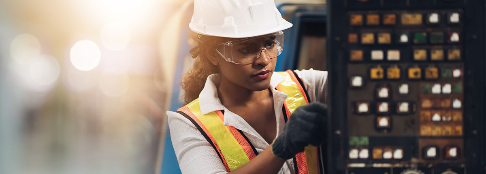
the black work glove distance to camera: 1.12 meters
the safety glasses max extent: 0.18 meters
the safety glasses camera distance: 1.42 meters
